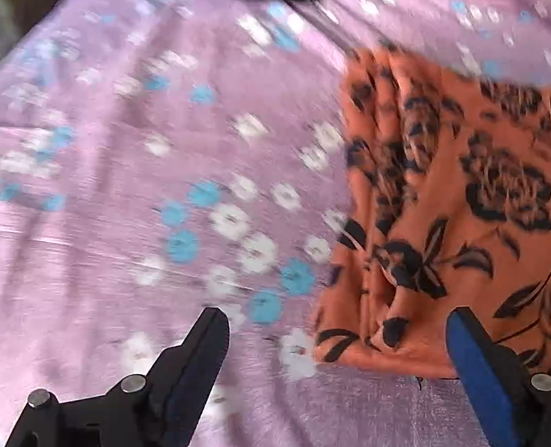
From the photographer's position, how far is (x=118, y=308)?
19.5 cm

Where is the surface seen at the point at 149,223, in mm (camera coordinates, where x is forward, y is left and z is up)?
(228, 85, 0)

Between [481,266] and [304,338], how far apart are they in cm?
10.4

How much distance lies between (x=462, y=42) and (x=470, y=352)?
43.8 cm

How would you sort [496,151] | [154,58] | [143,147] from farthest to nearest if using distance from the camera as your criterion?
[154,58] → [143,147] → [496,151]

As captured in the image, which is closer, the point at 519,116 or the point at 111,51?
the point at 519,116

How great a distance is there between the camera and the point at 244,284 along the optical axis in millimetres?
200

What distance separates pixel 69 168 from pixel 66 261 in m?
0.090

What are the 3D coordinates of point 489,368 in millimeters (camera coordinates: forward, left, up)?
(71, -52, -37)

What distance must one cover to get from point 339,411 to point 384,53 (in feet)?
0.885

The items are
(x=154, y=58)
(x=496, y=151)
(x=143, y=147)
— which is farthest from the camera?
(x=154, y=58)

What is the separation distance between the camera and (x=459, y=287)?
0.162 meters

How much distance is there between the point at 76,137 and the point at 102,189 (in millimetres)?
83

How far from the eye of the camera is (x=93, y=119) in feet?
0.956

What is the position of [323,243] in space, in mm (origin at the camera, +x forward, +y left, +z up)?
(211, -29, -12)

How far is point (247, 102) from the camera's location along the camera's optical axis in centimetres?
29.5

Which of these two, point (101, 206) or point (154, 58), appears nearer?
point (101, 206)

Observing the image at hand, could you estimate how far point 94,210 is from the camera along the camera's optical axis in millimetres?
233

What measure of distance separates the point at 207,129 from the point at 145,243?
0.359 ft

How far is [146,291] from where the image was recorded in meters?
0.201

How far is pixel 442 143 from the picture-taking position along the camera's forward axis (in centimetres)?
21.7

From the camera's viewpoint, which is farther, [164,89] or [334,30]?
[334,30]

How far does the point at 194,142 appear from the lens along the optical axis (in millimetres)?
270
